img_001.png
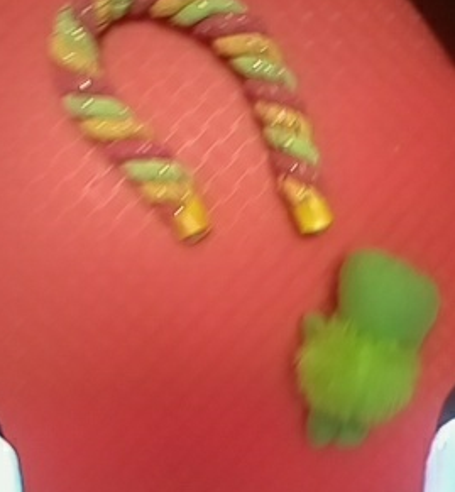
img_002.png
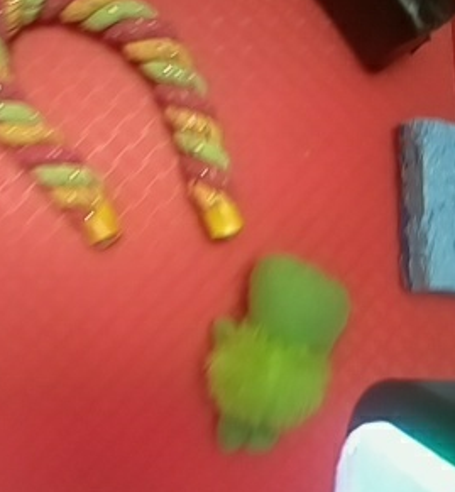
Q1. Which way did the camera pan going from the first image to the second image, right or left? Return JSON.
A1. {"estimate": "right"}

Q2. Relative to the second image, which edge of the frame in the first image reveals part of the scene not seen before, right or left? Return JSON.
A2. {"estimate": "left"}

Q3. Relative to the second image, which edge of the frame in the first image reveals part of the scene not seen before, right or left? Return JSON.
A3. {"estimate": "left"}

